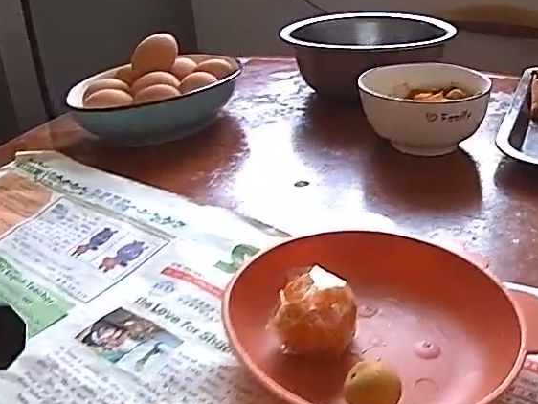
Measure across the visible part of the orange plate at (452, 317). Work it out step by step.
True span ≈ 14.7 cm
Edge pixels: (222, 315), (521, 347)
Span in pixels = √((521 - 222)² + (347 - 315)²) = 301 px
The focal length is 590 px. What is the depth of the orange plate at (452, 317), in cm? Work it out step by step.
Depth = focal length · true span / span in pixels = 590 · 14.7 / 301 = 28.8 cm
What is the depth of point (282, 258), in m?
0.332
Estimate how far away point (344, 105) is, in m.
0.595
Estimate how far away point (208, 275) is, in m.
0.354
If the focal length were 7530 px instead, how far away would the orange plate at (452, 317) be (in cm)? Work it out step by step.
Depth = focal length · true span / span in pixels = 7530 · 14.7 / 301 = 367.7 cm
